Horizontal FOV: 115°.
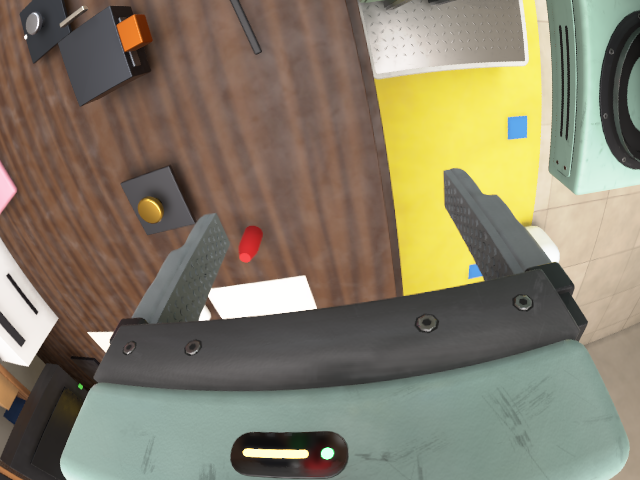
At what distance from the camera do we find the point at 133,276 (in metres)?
0.685

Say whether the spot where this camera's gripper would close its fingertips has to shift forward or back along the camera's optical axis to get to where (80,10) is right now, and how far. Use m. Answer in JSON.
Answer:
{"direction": "forward", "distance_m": 0.122}

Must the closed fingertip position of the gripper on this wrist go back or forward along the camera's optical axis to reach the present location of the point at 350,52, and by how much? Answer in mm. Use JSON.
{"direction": "forward", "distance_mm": 258}

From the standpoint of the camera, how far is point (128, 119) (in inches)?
18.42

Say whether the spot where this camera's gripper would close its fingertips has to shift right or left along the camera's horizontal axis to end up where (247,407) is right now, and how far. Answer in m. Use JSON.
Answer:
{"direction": "left", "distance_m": 0.017}

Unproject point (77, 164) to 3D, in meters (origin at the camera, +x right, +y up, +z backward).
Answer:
(-0.500, 0.156, -0.515)

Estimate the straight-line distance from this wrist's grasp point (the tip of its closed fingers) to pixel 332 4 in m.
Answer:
0.385

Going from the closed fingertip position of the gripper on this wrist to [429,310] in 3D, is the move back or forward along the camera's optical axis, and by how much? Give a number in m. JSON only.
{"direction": "back", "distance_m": 0.092}

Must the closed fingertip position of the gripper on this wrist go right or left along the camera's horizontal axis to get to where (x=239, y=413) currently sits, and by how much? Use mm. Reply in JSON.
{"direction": "left", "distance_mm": 19}

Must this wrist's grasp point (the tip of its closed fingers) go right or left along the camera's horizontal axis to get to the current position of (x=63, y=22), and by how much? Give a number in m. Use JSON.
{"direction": "left", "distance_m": 0.376}

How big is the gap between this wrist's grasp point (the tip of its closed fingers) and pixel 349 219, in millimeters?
426

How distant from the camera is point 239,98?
45.4 centimetres

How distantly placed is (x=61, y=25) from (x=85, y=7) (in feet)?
0.166

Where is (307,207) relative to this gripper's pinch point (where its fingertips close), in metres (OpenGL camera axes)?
(-0.027, 0.042, -0.412)

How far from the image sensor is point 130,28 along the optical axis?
307mm

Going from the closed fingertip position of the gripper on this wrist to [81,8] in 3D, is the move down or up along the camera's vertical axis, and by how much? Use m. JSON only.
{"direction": "up", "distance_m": 0.306}

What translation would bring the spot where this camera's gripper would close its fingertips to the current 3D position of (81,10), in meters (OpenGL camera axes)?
(-0.336, 0.304, -0.122)

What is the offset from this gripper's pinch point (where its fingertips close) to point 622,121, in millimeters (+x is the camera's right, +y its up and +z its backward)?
(236, 79, -9)
